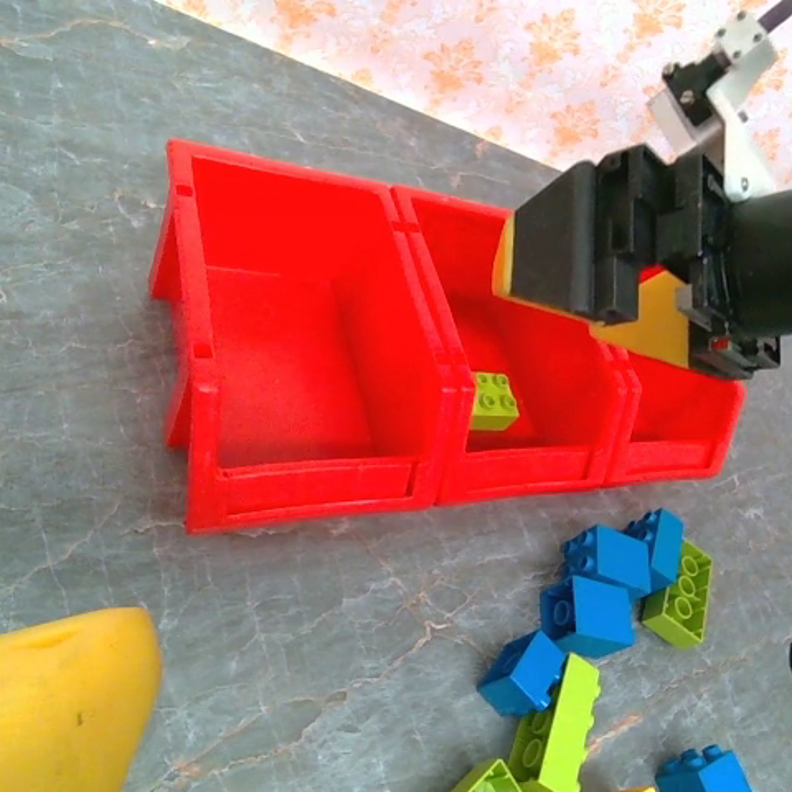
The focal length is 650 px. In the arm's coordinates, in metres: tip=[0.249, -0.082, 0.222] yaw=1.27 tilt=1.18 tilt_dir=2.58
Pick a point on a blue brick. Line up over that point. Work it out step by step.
Blue brick: pixel (604, 553)
Going straight down, the gripper lands at: (179, 789)
Gap right in the picture ≈ 0.194 m
Gap up in the picture ≈ 0.124 m
Picture right, in the arm's axes = (cos(yaw), sin(yaw)) = (cos(1.27), sin(1.27)) = (0.296, 0.955)
Picture up, in the arm's axes = (-sin(yaw), cos(yaw)) = (-0.955, 0.296)
Move = gap right × picture right + gap up × picture up = 0.194 × (0.296, 0.955) + 0.124 × (-0.955, 0.296) = (-0.061, 0.222) m
Target = tip + move = (0.249, -0.082) + (-0.061, 0.222) = (0.188, 0.140) m
Distance to move = √((-0.061)² + 0.222²) = 0.230 m
Lined up to begin with (within 0.02 m)? 0.230 ≥ 0.02, so no
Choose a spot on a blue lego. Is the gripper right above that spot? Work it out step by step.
Blue lego: pixel (523, 675)
Going straight down, the gripper lands at: (179, 789)
Gap right in the picture ≈ 0.137 m
Gap up in the picture ≈ 0.052 m
Picture right, in the arm's axes = (cos(yaw), sin(yaw)) = (cos(1.27), sin(1.27)) = (0.296, 0.955)
Picture up, in the arm's axes = (-sin(yaw), cos(yaw)) = (-0.955, 0.296)
Move = gap right × picture right + gap up × picture up = 0.137 × (0.296, 0.955) + 0.052 × (-0.955, 0.296) = (-0.009, 0.146) m
Target = tip + move = (0.249, -0.082) + (-0.009, 0.146) = (0.240, 0.064) m
Distance to move = √((-0.009)² + 0.146²) = 0.146 m
Lined up (within 0.02 m)? 0.146 ≥ 0.02, so no
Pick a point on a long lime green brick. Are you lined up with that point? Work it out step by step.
Long lime green brick: pixel (548, 751)
Going straight down, the gripper lands at: (179, 789)
Gap right in the picture ≈ 0.148 m
Gap up in the picture ≈ 0.020 m
Picture right, in the arm's axes = (cos(yaw), sin(yaw)) = (cos(1.27), sin(1.27)) = (0.296, 0.955)
Picture up, in the arm's axes = (-sin(yaw), cos(yaw)) = (-0.955, 0.296)
Move = gap right × picture right + gap up × picture up = 0.148 × (0.296, 0.955) + 0.020 × (-0.955, 0.296) = (0.025, 0.147) m
Target = tip + move = (0.249, -0.082) + (0.025, 0.147) = (0.274, 0.065) m
Distance to move = √(0.025² + 0.147²) = 0.149 m
Lined up (within 0.02 m)? 0.149 ≥ 0.02, so no
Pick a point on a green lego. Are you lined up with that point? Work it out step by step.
Green lego: pixel (494, 413)
Going straight down, the gripper lands at: (179, 789)
Gap right in the picture ≈ 0.129 m
Gap up in the picture ≈ 0.205 m
Picture right, in the arm's axes = (cos(yaw), sin(yaw)) = (cos(1.27), sin(1.27)) = (0.296, 0.955)
Picture up, in the arm's axes = (-sin(yaw), cos(yaw)) = (-0.955, 0.296)
Move = gap right × picture right + gap up × picture up = 0.129 × (0.296, 0.955) + 0.205 × (-0.955, 0.296) = (-0.158, 0.184) m
Target = tip + move = (0.249, -0.082) + (-0.158, 0.184) = (0.091, 0.102) m
Distance to move = √((-0.158)² + 0.184²) = 0.243 m
Lined up (within 0.02 m)? 0.243 ≥ 0.02, so no
